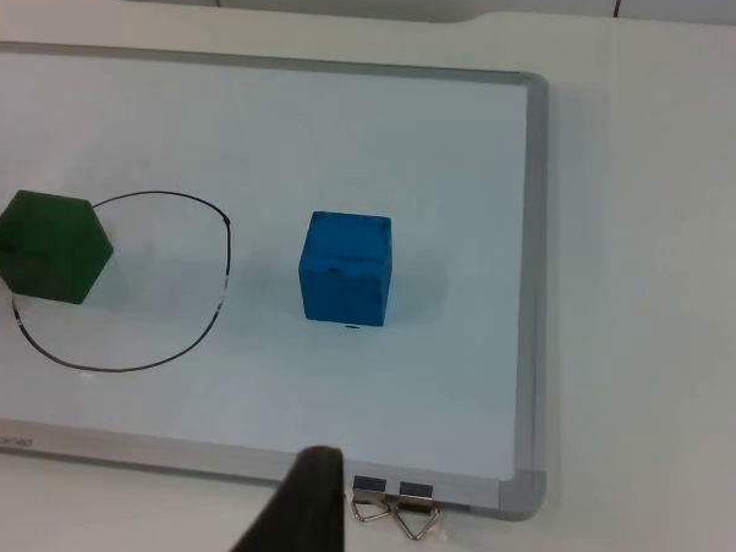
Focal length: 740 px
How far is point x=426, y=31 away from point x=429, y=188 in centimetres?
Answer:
21.4 cm
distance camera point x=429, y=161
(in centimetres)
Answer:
56.4 cm
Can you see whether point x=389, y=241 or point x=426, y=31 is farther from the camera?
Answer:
point x=426, y=31
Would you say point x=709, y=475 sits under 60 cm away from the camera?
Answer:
yes
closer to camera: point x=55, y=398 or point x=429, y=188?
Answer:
point x=55, y=398
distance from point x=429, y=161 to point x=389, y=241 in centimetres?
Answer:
13.5 cm
